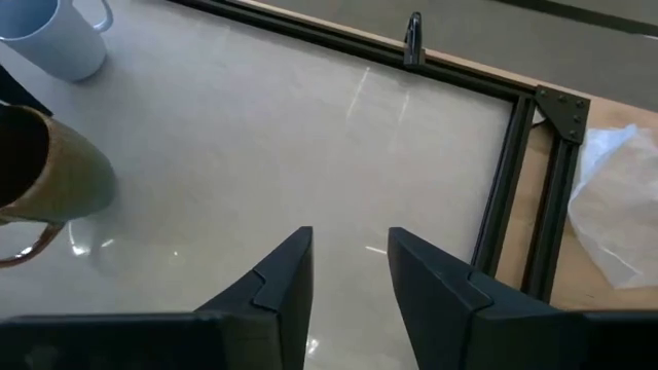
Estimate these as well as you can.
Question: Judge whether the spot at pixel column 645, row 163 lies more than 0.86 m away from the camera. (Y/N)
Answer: N

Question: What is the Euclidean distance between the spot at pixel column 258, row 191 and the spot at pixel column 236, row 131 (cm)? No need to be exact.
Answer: Close to 9 cm.

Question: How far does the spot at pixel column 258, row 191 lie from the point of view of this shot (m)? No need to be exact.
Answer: 0.39 m from the camera.

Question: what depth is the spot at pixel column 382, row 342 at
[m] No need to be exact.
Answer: The depth is 0.34 m.

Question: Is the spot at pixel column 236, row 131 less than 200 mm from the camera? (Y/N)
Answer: N

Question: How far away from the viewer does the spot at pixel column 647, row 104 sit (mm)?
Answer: About 1277 mm.

